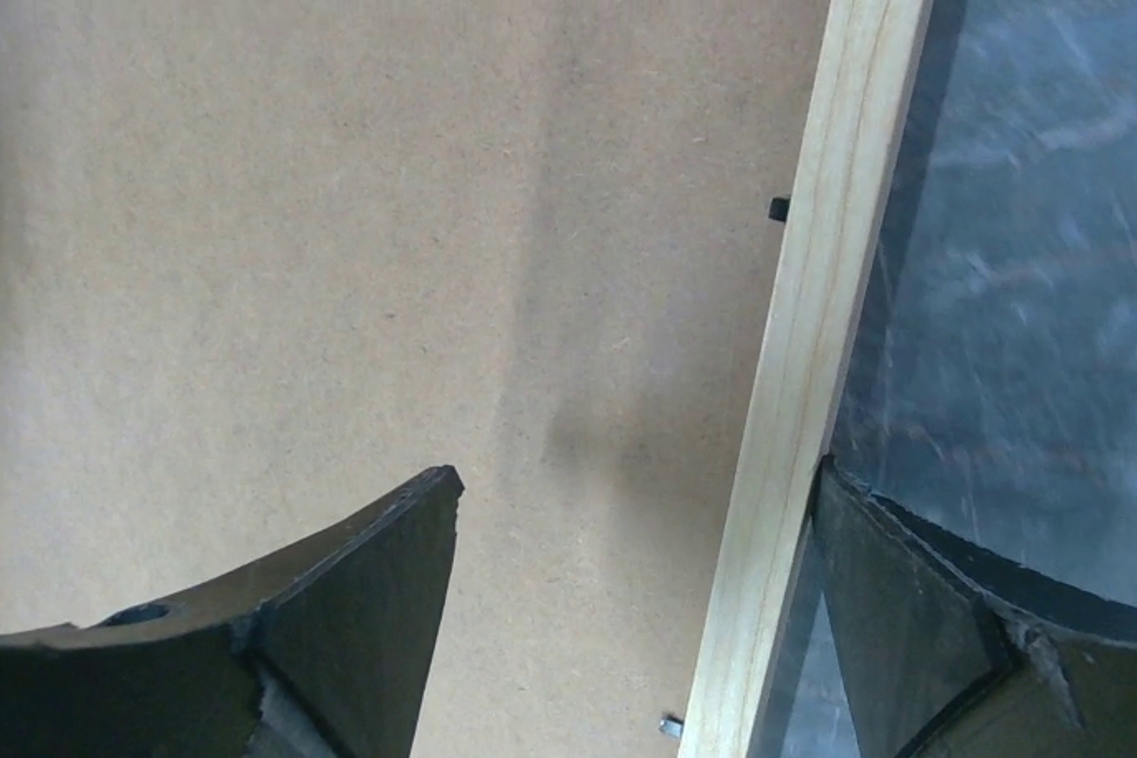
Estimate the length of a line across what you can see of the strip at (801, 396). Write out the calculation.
True size ≈ 1.6 cm
Endpoints: (755, 386), (834, 404)
Size in pixels = sqrt((834 - 755)^2 + (404 - 386)^2) = 81 px
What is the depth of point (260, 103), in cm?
19.6
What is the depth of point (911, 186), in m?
0.135
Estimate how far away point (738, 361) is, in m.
0.155
